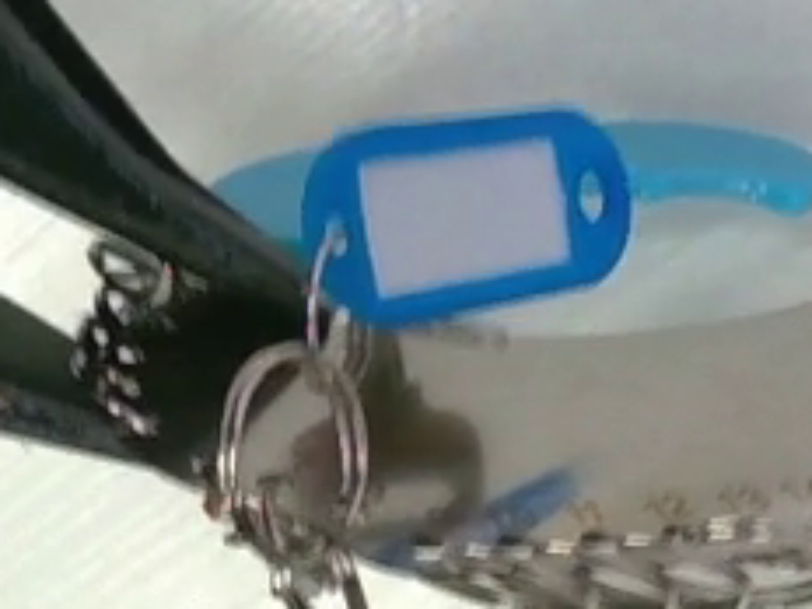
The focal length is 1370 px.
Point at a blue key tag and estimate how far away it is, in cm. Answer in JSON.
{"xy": [435, 218], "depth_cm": 14.9}
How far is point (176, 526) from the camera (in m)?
0.29
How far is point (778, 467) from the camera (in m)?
0.16
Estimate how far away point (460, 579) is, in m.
0.15
